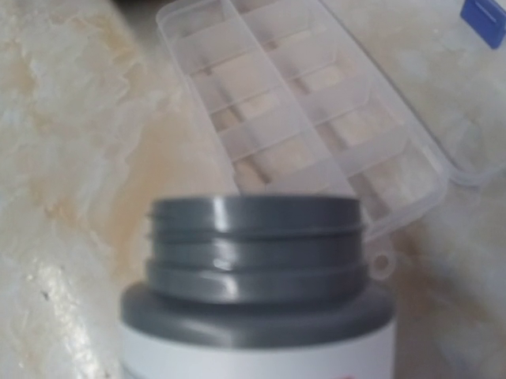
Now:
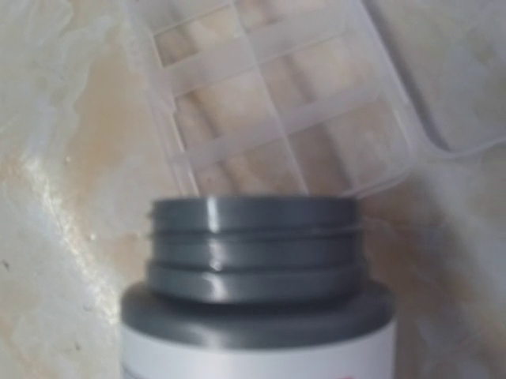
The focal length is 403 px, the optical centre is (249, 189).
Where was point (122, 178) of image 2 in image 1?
hidden
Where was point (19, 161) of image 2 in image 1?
[70, 203]
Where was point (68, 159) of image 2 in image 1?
[116, 202]
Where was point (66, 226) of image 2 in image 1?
[108, 259]
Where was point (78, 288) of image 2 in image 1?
[113, 316]
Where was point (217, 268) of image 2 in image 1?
moved
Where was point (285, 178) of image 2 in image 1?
hidden
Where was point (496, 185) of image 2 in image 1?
[499, 217]
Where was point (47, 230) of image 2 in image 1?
[89, 263]
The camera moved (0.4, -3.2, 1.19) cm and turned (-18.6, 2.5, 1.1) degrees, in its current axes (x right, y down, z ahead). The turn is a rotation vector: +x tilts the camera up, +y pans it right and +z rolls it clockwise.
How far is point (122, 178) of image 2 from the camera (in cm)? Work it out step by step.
Match in image 1: hidden, so can't triangulate
Depth ≈ 12.8 cm
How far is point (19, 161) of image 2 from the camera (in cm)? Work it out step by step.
Match in image 1: (70, 203)
Lens distortion: too large to triangulate
Depth ≈ 13.4 cm
